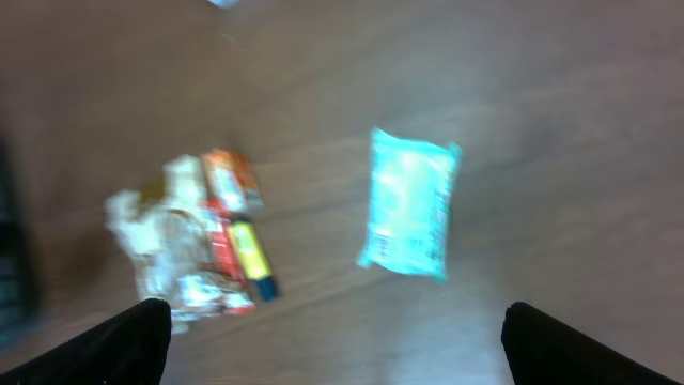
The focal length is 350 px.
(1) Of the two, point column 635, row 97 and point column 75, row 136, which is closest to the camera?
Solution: point column 635, row 97
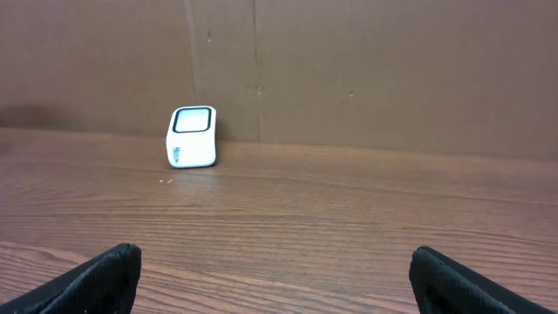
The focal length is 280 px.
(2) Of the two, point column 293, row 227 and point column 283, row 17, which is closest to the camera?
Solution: point column 293, row 227
